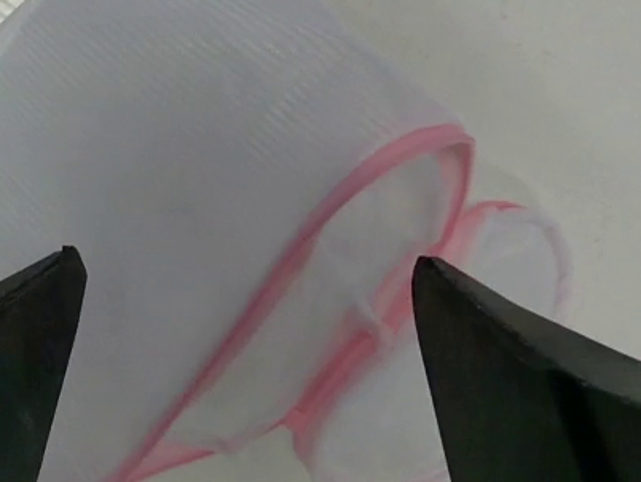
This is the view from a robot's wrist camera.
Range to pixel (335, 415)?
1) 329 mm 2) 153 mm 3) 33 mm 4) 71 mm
1)
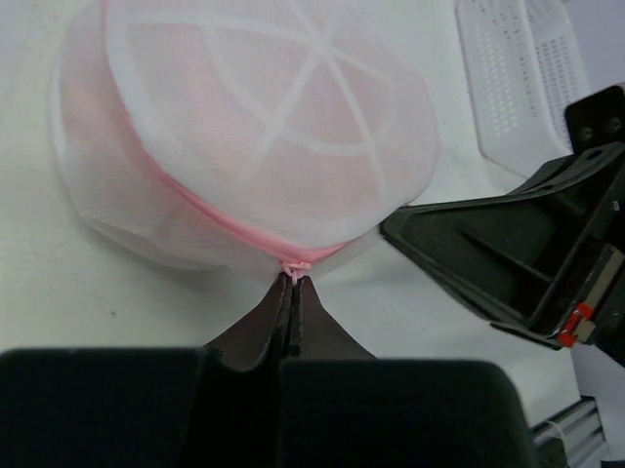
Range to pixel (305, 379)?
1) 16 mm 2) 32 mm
2)
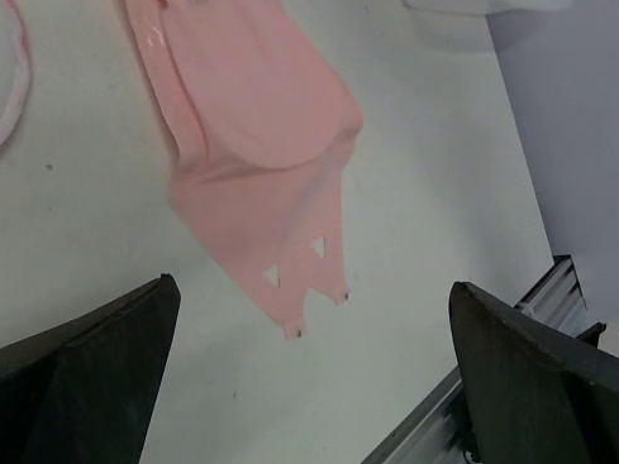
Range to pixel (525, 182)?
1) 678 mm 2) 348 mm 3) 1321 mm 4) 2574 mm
1)
